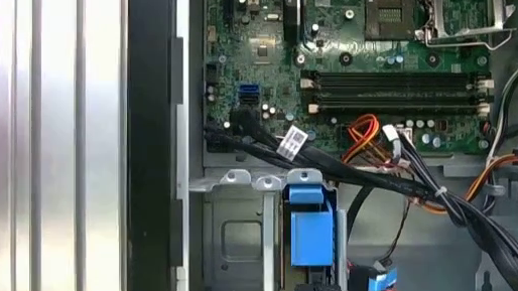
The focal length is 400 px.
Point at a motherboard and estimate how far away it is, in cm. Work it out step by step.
Position in the image: (349, 8)
Opposite edges: (207, 29), (502, 29)
Size in the image = 502 - 207 = 295 px
Actual size ≈ 24.3 cm
Distance from the camera = focal length * actual size / size in the image = 400 * 24.3 / 295 = 32.9 cm
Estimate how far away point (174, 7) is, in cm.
18.9
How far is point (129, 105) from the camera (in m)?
0.182
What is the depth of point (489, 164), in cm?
32.4
